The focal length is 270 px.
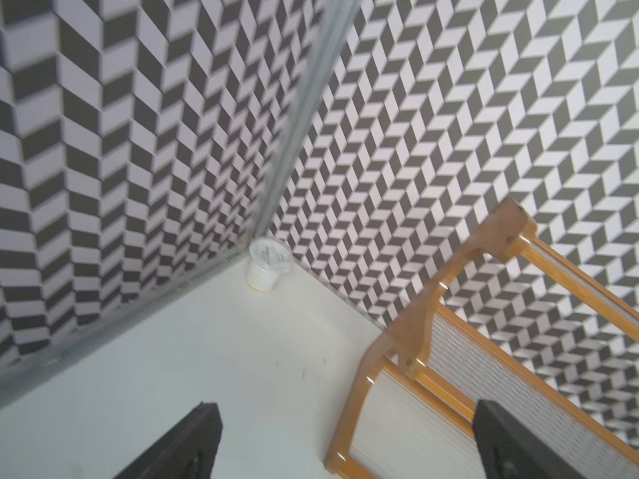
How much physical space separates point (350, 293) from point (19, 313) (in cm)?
46.0

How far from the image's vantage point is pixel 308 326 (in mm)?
456

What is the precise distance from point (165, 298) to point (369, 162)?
0.380 metres

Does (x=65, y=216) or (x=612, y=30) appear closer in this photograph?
(x=65, y=216)

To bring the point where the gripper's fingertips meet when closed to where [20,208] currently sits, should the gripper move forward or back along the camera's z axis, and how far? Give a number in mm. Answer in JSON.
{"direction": "forward", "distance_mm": 123}

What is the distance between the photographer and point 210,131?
33.9 cm

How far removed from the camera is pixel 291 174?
0.530 meters

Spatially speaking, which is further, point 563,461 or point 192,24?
point 192,24

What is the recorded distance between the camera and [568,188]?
1.190 ft

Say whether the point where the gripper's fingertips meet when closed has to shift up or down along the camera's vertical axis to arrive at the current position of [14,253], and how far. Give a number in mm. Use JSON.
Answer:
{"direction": "up", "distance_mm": 45}

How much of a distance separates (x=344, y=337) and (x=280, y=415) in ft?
0.570

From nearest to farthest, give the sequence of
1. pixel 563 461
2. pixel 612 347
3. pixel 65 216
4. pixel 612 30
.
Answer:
pixel 563 461 < pixel 65 216 < pixel 612 30 < pixel 612 347

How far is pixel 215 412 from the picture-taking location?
0.302 feet

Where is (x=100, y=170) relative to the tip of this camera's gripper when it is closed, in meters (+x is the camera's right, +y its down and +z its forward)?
(-0.197, -0.112, 0.159)

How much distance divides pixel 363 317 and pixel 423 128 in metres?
0.334

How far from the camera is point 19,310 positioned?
25.3cm

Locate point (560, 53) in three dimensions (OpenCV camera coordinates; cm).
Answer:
(29.9, -21.7, 33.1)

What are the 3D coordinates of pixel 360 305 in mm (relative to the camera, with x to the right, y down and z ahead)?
(90, 133, 562)

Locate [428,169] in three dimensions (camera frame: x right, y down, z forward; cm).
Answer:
(17.9, -10.4, 43.2)

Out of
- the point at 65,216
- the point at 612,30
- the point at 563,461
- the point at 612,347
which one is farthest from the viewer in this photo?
the point at 612,347

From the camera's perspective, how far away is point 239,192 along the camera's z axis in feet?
1.514

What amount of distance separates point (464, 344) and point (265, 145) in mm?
399

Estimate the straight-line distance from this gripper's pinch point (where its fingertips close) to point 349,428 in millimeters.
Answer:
268

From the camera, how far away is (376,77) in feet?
1.395

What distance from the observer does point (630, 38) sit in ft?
0.996

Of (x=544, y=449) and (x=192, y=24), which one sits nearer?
(x=544, y=449)

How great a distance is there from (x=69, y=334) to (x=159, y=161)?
21.1cm
